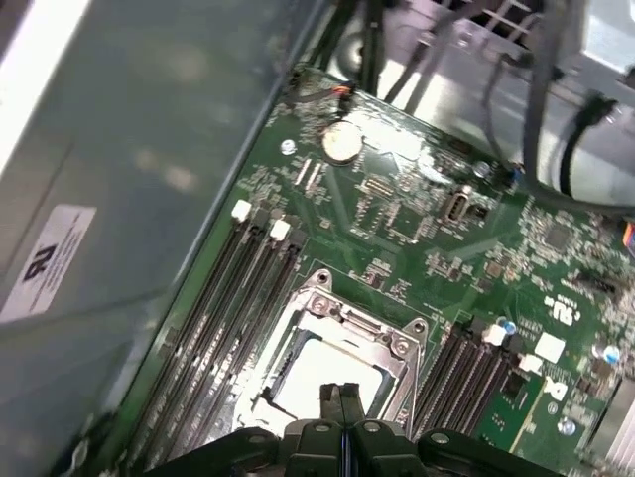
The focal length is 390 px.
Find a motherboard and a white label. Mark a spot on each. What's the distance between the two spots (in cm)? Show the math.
Motherboard: pixel (375, 255), depth ≈ 20.6 cm
White label: pixel (41, 277), depth ≈ 9.4 cm
Difference across the image ≈ 9.7 cm
Depth difference = 20.6 − 9.4 = 11.2 cm
Distance = √(difference across the image² + depth difference²) = √(9.7² + 11.2²) = 14.8 cm
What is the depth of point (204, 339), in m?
0.20
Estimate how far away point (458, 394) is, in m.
0.20
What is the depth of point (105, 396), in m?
0.19
